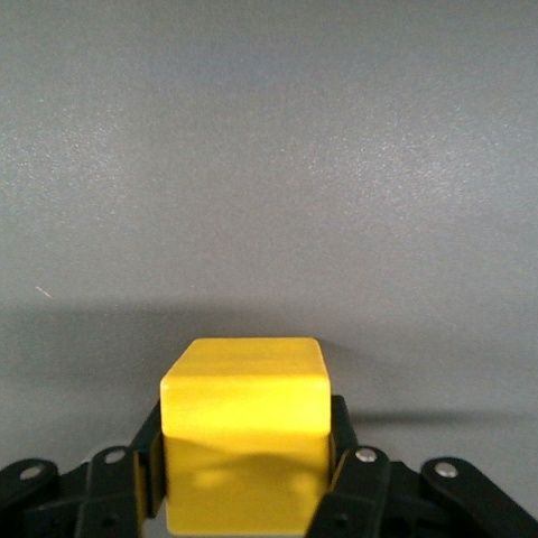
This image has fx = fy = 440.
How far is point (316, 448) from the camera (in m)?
0.126
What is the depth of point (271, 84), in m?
0.164
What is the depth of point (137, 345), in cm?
17.3
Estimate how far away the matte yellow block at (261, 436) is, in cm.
13.0
